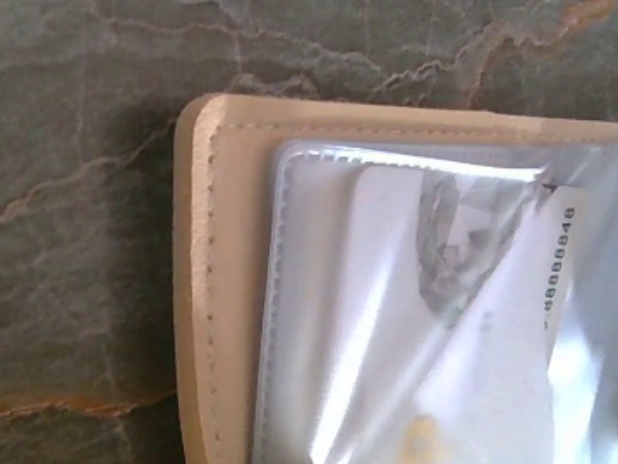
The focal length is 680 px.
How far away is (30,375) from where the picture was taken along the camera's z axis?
7.3cm

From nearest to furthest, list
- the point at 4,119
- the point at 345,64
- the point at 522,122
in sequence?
the point at 4,119 < the point at 345,64 < the point at 522,122

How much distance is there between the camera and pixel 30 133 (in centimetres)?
7.0

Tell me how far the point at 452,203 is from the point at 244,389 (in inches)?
1.53

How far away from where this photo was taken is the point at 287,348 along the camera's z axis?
8.7 cm

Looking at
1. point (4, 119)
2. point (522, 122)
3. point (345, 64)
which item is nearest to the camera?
point (4, 119)

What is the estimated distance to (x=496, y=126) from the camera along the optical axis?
0.118 m

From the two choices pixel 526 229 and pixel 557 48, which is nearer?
pixel 526 229

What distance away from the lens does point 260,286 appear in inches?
3.35

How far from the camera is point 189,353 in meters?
0.081

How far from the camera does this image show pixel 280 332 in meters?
0.086

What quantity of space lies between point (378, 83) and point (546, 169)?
0.030 meters

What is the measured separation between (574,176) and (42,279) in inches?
3.41

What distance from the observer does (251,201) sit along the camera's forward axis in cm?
8.4

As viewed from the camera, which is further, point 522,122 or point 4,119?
point 522,122

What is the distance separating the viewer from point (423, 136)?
0.105 m

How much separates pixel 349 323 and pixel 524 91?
64mm

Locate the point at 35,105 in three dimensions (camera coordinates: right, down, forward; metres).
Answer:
(-0.029, -0.013, 0.070)

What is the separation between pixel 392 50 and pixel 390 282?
0.118 ft

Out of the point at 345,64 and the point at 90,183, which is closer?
the point at 90,183

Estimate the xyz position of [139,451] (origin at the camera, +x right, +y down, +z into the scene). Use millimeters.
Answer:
(-22, 28, 83)

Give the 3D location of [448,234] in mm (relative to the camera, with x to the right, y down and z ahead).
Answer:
(20, 1, 98)
